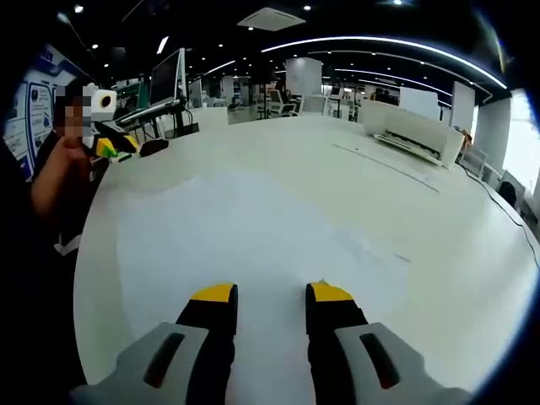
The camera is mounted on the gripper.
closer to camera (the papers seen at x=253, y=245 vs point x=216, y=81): the papers seen at x=253, y=245
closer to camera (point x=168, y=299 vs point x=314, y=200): point x=168, y=299
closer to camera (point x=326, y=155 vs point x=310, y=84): point x=326, y=155
